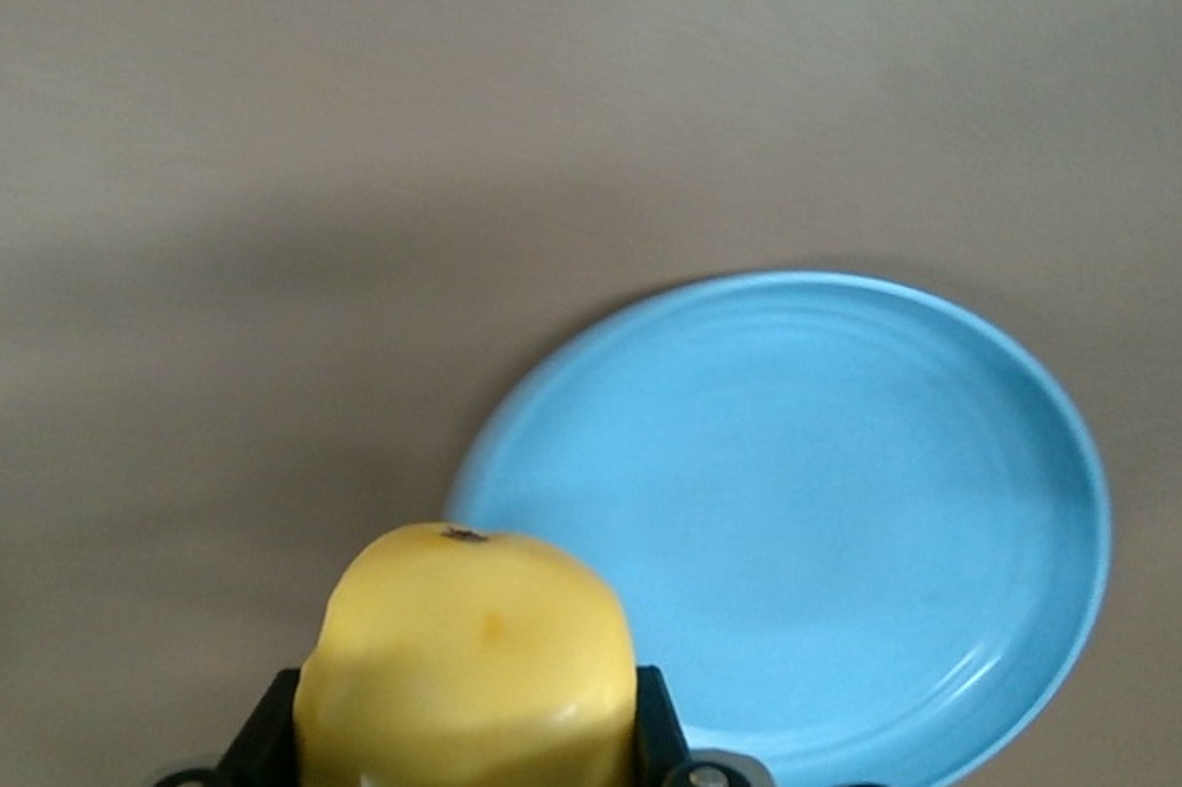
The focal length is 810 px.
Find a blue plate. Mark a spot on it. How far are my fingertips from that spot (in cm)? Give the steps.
Where the fingertips would meet: pixel (470, 702), depth ≈ 16.4 cm
Blue plate: pixel (836, 497), depth ≈ 25.8 cm
Forward = object depth - fingertip depth = 25.8 - 16.4 = 9.4 cm
Right of the fingertips ≈ 11.1 cm
Down from the fingertips ≈ -3.1 cm
Total distance = √(forward² + right² + down²) = √(9.4² + 11.1² + (-3.1)²) = 14.9 cm
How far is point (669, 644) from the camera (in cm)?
27.9
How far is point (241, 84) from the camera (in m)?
0.24
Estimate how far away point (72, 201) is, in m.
0.25
